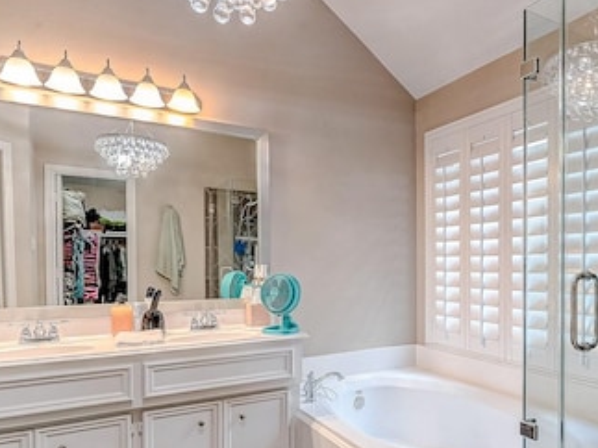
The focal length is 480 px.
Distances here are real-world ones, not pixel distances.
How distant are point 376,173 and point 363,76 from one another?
653 millimetres

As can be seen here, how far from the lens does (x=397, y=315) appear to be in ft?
10.9

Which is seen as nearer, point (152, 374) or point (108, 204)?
point (152, 374)

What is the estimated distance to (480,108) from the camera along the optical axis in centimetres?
290

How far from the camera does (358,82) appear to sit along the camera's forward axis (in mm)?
3335

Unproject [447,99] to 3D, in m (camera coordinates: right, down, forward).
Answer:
(1.02, -0.84, 3.20)

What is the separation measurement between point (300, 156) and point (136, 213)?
1.01 metres

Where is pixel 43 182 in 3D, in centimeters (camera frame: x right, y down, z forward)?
(-120, -18, 266)

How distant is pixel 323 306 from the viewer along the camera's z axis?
312 cm

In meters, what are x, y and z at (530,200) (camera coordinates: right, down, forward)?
(1.23, -0.13, 2.37)

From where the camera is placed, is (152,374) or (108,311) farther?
(108,311)

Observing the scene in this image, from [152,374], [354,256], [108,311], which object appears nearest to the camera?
[152,374]

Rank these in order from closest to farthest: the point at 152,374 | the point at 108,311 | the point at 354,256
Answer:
the point at 152,374
the point at 108,311
the point at 354,256

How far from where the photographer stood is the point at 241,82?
3.06 m

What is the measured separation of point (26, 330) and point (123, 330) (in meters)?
0.40

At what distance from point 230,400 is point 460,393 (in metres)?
1.29

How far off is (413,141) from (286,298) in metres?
1.56

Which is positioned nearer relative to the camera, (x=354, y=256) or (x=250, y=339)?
(x=250, y=339)

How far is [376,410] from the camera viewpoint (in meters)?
2.86

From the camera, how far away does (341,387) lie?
2.89 m

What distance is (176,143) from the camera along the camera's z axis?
2.91m

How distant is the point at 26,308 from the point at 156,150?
3.29ft

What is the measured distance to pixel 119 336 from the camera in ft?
8.37
